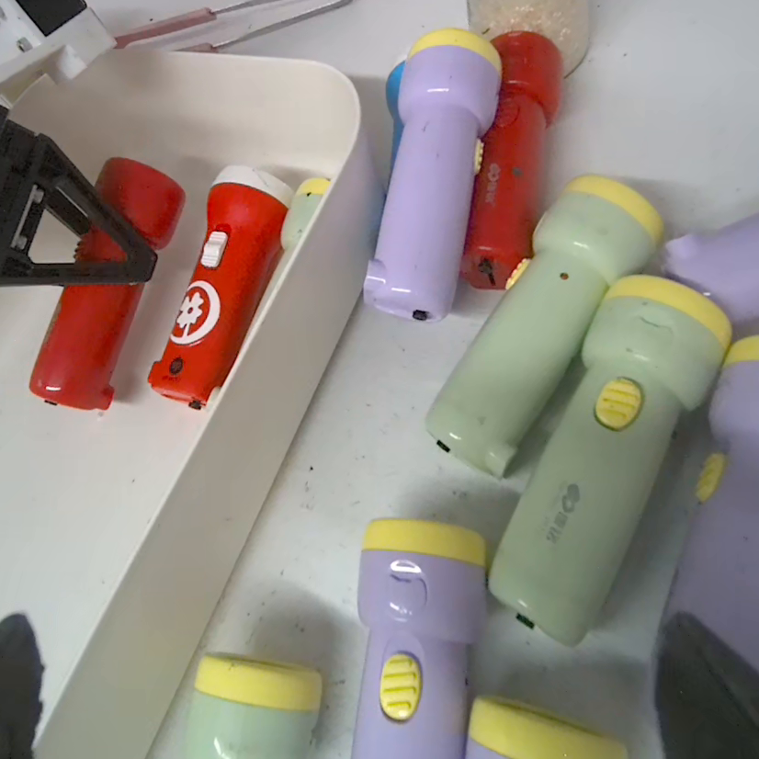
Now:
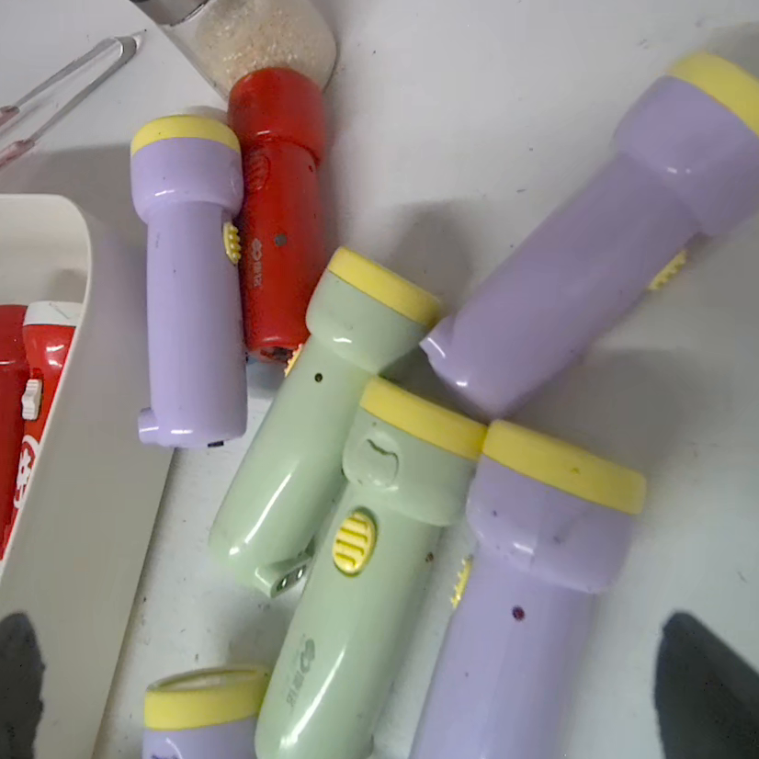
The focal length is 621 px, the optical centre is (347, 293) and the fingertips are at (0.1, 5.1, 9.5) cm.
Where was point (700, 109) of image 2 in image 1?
out of view
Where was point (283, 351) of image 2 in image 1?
[489, 264]
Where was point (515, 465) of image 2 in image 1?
out of view
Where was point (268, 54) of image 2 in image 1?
[552, 19]
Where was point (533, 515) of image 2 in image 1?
out of view
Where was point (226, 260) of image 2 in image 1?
[471, 168]
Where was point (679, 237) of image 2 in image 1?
out of view
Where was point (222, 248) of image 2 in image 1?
[472, 157]
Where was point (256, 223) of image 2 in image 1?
[494, 153]
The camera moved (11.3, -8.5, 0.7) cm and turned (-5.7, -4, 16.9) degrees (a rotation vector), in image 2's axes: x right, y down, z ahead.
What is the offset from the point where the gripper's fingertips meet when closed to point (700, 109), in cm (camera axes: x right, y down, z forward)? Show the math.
Same point in image 1: out of view, so can't triangulate
Depth ≈ 17.3 cm
Right of the camera ≈ 9.8 cm
Down from the camera ≈ -4.8 cm
Offset = (right, down, depth) − fingertips = (9.8, -4.8, 17.3) − (0.1, 5.1, 9.5) = (9.7, -9.9, 7.8) cm
Is that point where the fingertips would close? no
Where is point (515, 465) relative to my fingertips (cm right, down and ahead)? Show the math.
Same point in image 1: out of view, so can't triangulate
Depth ≈ 17.2 cm
Right of the camera ≈ 4.7 cm
Down from the camera ≈ 4.4 cm
Offset = (right, down, depth) − fingertips = (4.7, 4.4, 17.2) − (0.1, 5.1, 9.5) = (4.6, -0.7, 7.7) cm
Is that point where the fingertips would close? no
